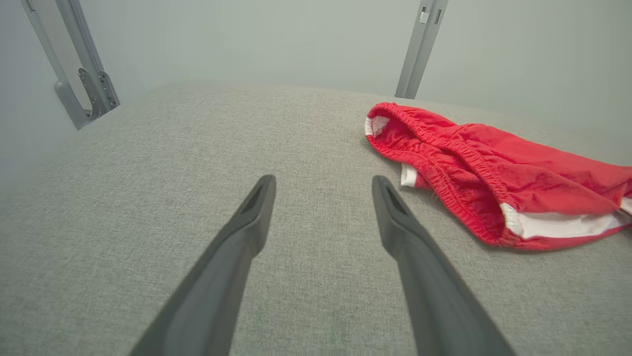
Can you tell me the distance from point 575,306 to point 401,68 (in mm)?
663

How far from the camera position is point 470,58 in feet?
2.152

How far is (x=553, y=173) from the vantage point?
0.211 metres

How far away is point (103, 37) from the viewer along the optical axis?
2.113 feet

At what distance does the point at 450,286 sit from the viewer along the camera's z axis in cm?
6.3

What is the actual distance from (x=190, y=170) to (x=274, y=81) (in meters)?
0.560

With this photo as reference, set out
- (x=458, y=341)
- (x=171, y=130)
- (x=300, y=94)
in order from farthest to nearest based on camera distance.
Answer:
(x=300, y=94)
(x=171, y=130)
(x=458, y=341)

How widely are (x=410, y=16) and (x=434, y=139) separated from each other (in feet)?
1.722

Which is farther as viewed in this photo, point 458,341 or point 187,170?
point 187,170

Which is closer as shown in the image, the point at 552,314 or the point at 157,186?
the point at 552,314

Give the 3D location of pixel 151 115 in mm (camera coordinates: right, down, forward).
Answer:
(-212, -73, 306)

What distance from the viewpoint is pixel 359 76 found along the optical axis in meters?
0.714

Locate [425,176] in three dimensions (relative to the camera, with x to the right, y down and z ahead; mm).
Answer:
(100, 4, 223)

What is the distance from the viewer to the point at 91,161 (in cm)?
23.4

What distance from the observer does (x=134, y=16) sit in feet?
1.999

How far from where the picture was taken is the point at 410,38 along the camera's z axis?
0.634 metres

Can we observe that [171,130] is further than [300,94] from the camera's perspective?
No

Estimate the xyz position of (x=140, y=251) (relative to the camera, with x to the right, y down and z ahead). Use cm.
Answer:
(-12.6, 5.7, 17.1)

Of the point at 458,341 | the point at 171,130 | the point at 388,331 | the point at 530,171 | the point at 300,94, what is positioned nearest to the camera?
the point at 458,341

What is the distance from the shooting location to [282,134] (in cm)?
29.2

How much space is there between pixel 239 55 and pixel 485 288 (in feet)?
2.404

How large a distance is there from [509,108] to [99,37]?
4.030ft

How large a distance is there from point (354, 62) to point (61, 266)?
707mm
